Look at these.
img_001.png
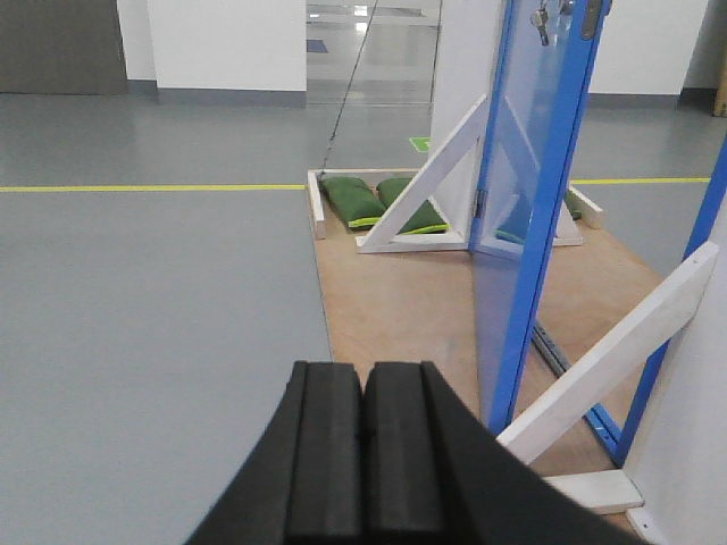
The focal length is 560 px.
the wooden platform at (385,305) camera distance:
6 ft
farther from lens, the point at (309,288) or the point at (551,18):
The point at (309,288)
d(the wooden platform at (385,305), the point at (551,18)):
3 ft
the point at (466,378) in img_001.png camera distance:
5 ft
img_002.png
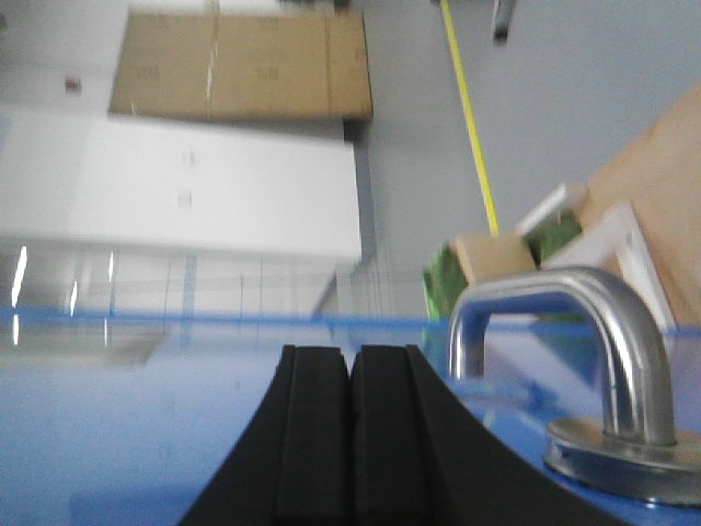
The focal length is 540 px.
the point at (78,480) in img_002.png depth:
1 ft
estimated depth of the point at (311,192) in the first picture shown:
8 ft
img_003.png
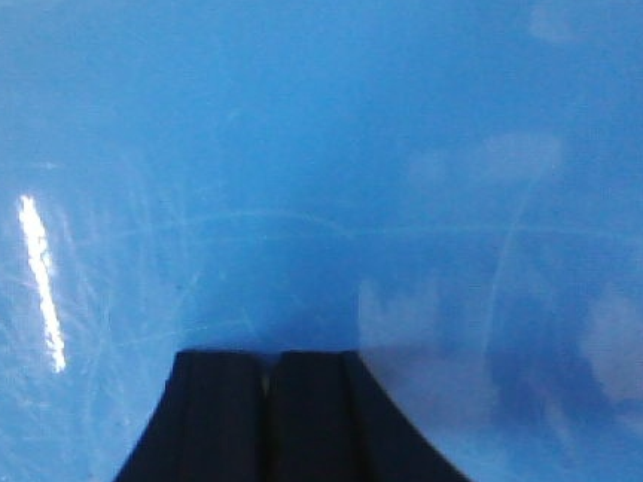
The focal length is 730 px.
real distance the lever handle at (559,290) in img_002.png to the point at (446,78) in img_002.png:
9 ft
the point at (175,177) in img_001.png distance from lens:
9 ft
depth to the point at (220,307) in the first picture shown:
6 ft
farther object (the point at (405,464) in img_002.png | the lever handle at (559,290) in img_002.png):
The lever handle at (559,290) in img_002.png
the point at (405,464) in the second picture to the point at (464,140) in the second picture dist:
8 ft
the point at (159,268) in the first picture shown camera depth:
6 ft
